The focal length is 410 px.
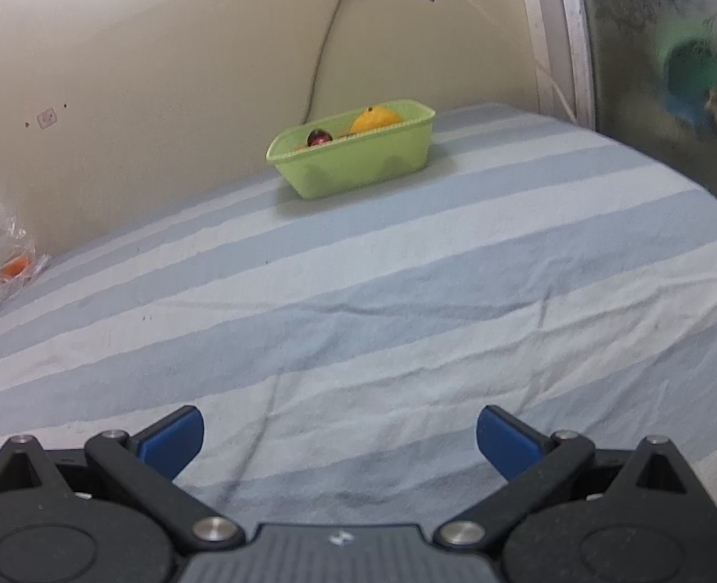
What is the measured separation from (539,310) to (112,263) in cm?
45.6

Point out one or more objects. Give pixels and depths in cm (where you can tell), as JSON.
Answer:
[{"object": "dark reddish fruit", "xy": [319, 138]}, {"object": "light green tray", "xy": [360, 168], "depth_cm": 39.2}]

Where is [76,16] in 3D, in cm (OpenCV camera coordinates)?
(-39.2, -40.2, 39.5)

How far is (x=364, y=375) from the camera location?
21.2cm

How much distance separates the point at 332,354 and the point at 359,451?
0.211ft

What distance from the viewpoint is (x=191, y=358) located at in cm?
25.3

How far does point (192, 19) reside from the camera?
45.2cm

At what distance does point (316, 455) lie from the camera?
18.1 cm

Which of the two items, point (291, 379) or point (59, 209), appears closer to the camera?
point (291, 379)

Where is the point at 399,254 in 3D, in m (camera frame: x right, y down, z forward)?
(0.028, -0.025, 0.289)

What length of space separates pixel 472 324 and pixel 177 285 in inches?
9.91

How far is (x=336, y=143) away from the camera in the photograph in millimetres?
366

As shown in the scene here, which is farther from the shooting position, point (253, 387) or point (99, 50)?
point (99, 50)

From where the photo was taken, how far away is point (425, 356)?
0.211 metres

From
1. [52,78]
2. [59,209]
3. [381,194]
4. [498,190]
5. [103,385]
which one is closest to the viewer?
[103,385]

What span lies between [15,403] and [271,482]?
0.271 metres

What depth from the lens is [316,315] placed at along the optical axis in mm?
258

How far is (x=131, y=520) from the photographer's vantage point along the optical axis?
5.2cm
